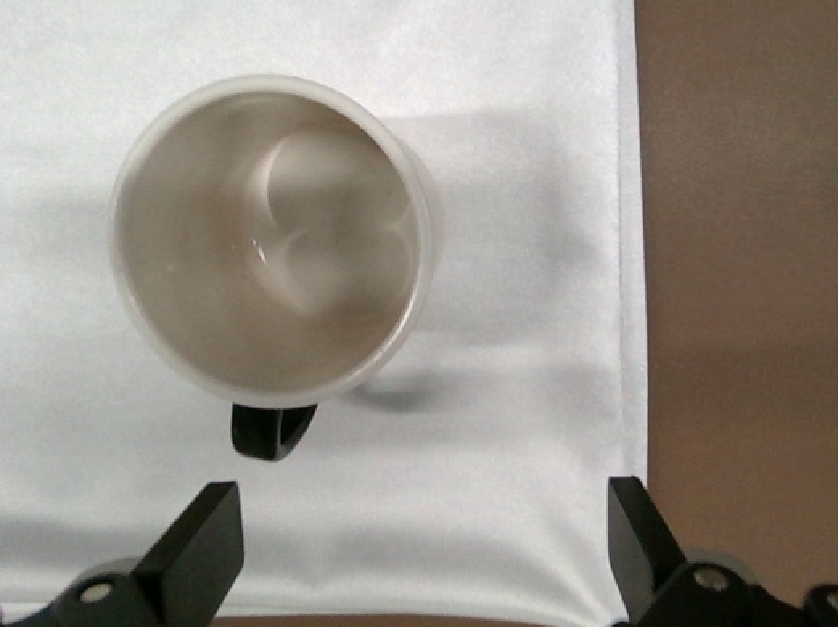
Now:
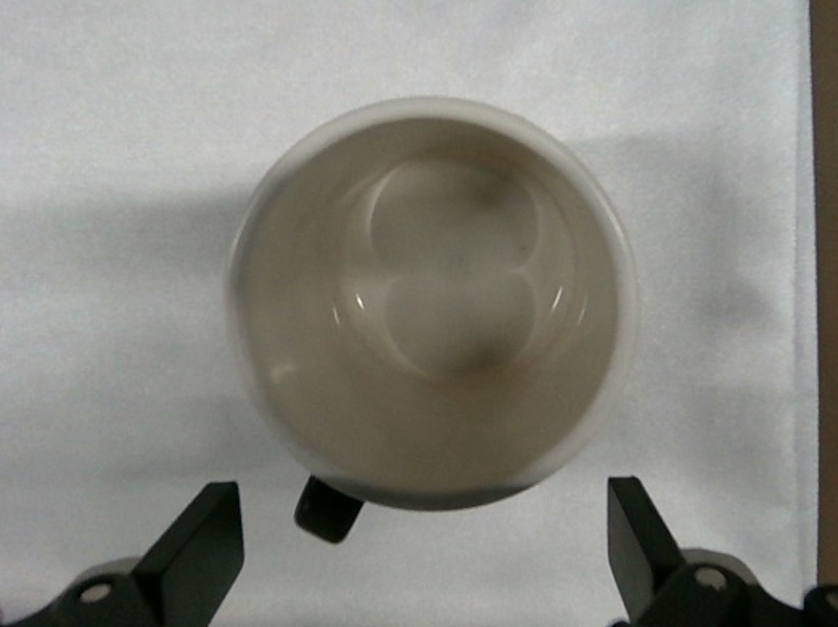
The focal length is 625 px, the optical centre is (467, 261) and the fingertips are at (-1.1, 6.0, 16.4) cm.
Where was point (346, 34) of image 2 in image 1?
[241, 16]
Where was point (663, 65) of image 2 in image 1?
[510, 42]
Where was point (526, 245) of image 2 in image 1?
[397, 204]
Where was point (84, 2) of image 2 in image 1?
out of view
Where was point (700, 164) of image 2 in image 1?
[541, 128]
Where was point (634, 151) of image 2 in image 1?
[489, 118]
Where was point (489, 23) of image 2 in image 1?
[364, 6]
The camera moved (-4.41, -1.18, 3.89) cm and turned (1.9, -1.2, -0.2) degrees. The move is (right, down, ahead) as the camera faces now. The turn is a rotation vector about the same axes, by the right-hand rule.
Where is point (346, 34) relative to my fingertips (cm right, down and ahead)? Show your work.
Same point in image 1: (241, 16)
Lens distortion: small
With the camera's turn undone = (241, 16) rotated by (-1.9, 1.2, 0.2) degrees = (259, 41)
Parallax in x = 259 - 346 = -87 px
Pixels from centre = 259 - 467 = -208 px
Depth = (focal length * move right - pixels from centre * move ahead) / parallax = (625 * (-4.41) - (-208) * 3.89) / (-87) = (-2756.25 - (-809.12)) / (-87) = -1947.13 / (-87) = 22.4 cm
Right of the camera = (x - centre x) * depth / focal length = (346 - 467) * 22.4 / 625 = -4.3 cm
Down from the camera = (y - centre y) * depth / focal length = (34 - 261) * 22.4 / 625 = -8.1 cm
Offset = (right, down, depth) - fingertips = (-4.3, -8.1, 22.4) - (-1.1, 6.0, 16.4) = (-3.2, -14.1, 6.0) cm
Between the fingers? no
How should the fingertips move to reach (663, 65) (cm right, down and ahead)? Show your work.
Same point in image 1: (510, 42)
Lens distortion: small
With the camera's turn undone = (510, 42) rotated by (-1.9, 1.2, 0.2) degrees = (523, 65)
Parallax in x = 523 - 663 = -140 px
Pixels from centre = 523 - 467 = 56 px
Depth = (focal length * move right - pixels from centre * move ahead) / parallax = (625 * (-4.41) - 56 * 3.89) / (-140) = (-2756.25 - 217.84) / (-140) = -2974.09 / (-140) = 21.2 cm
Right of the camera = (x - centre x) * depth / focal length = (663 - 467) * 21.2 / 625 = 6.6 cm
Down from the camera = (y - centre y) * depth / focal length = (65 - 261) * 21.2 / 625 = -6.6 cm
Offset = (right, down, depth) - fingertips = (6.6, -6.6, 21.2) - (-1.1, 6.0, 16.4) = (7.7, -12.6, 4.8) cm
Between the fingers? no
